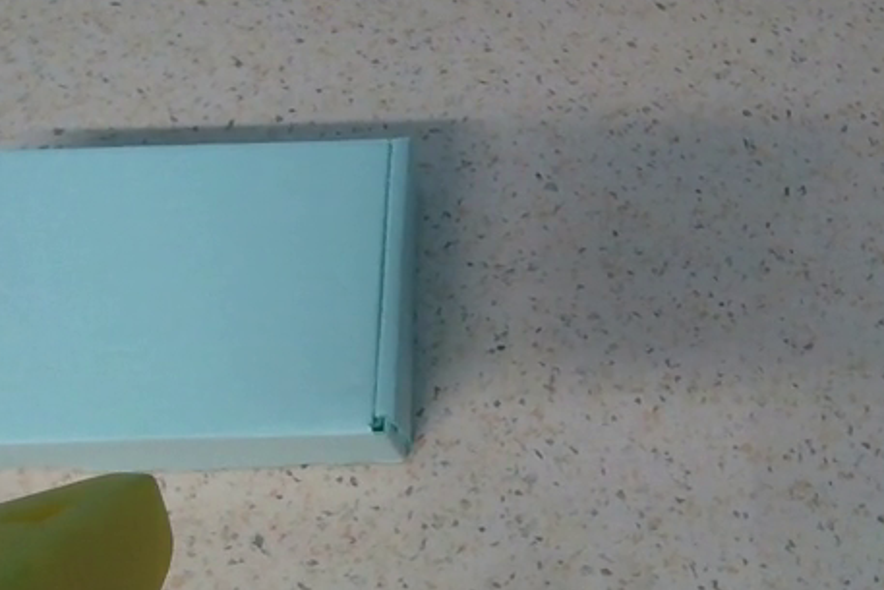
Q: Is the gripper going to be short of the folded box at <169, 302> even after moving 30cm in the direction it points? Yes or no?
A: no
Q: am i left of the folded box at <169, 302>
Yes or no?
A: no
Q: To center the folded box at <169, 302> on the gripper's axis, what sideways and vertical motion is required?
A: 11.6cm to the left, then 5.4cm down
